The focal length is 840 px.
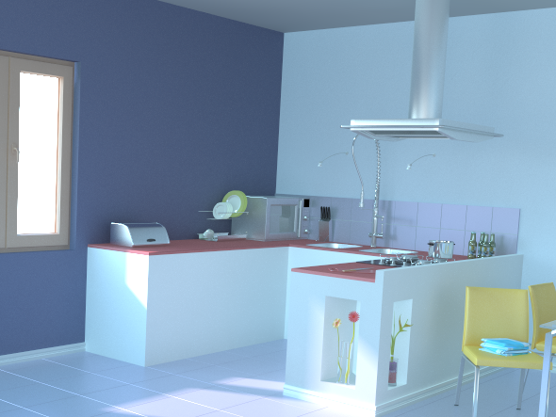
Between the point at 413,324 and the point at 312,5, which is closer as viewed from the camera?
the point at 413,324

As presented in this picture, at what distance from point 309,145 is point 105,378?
2999mm

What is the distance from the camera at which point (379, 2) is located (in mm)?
5954

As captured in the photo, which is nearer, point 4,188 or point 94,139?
point 4,188

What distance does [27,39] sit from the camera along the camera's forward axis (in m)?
5.18

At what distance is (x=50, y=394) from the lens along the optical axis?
454 cm

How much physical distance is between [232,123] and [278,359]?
6.72 feet

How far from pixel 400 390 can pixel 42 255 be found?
242 cm

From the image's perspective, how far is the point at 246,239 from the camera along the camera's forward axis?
6791mm

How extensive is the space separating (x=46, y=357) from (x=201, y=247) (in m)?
1.32

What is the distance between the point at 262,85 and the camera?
713 cm

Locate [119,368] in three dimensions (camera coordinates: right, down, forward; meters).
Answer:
(-1.02, 1.03, 5.26)

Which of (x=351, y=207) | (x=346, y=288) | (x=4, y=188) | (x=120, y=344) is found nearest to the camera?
(x=346, y=288)

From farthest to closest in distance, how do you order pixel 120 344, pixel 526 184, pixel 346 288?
pixel 526 184, pixel 120 344, pixel 346 288

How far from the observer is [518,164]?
20.1ft

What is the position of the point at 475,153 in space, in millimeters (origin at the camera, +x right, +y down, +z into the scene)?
(1434, -393, 6304)

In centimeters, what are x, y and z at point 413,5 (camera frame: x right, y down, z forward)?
(93, -141, 602)

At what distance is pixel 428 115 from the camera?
5328mm

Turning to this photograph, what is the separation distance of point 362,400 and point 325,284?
667 mm

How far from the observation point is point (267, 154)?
23.8 ft

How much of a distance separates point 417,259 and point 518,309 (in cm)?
94

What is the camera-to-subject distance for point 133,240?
559cm

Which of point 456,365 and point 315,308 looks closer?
point 315,308
